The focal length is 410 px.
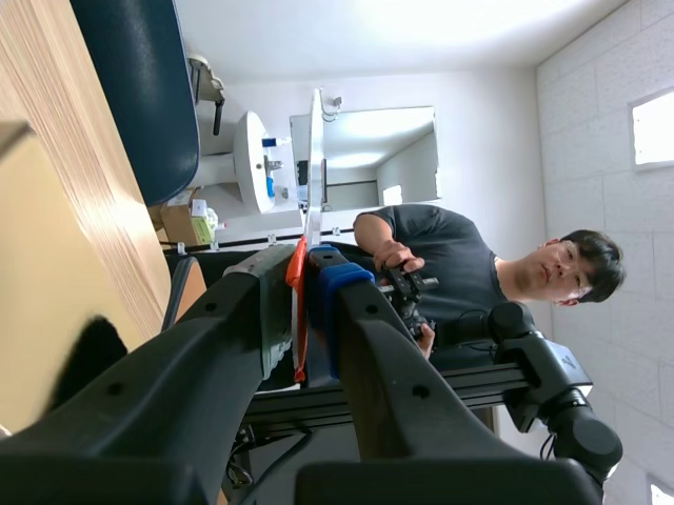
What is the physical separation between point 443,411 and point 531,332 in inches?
37.20

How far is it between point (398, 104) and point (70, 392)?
101.41 inches

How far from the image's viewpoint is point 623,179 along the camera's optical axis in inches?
78.18

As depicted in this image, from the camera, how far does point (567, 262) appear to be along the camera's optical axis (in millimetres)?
989

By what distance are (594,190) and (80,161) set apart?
240.5 cm

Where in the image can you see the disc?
[315, 158]

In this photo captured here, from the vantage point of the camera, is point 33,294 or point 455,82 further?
point 455,82

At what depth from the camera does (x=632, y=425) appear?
6.837 feet

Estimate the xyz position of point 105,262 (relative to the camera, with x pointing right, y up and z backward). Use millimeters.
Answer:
(-241, -13, -416)

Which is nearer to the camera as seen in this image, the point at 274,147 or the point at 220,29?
the point at 220,29

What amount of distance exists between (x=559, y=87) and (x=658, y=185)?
33.85 inches

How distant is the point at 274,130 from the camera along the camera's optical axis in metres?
2.51

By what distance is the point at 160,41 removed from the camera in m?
0.49

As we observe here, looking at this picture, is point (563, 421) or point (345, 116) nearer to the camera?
point (563, 421)

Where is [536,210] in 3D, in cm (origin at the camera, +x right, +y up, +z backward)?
(121.5, 24.6, -258.2)

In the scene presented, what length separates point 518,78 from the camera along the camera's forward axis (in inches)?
99.79

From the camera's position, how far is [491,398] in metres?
0.84

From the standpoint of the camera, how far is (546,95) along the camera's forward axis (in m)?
2.47
